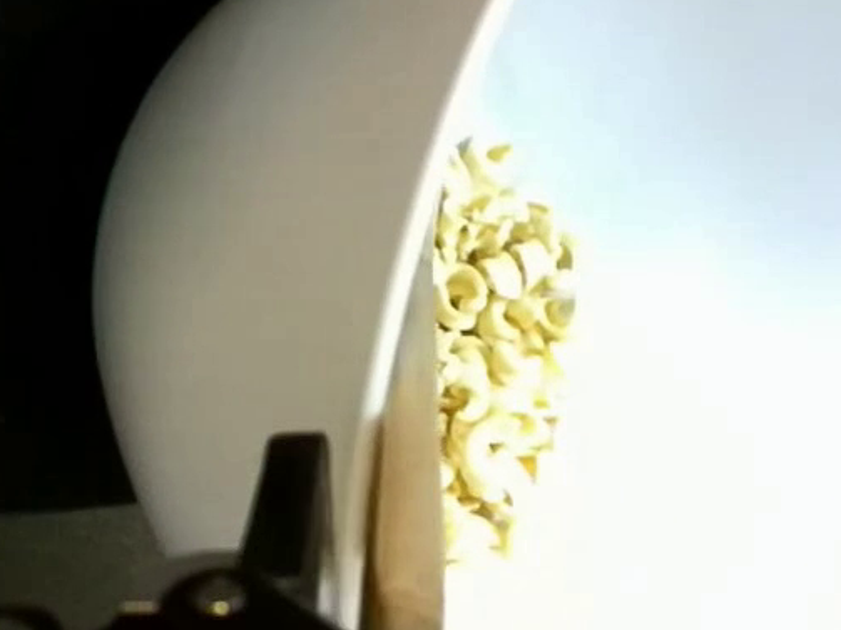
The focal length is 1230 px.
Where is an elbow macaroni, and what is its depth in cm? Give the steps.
Location: (504, 251)
Edges: (503, 146), (503, 557)
Apparent size = 557 - 146 = 411 px
True size ≈ 13.6 cm
Distance from the camera = focal length × true size / apparent size = 1230 × 13.6 / 411 = 40.7 cm
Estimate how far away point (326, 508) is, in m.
0.144
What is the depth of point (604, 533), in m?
0.415
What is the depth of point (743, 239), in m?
0.402
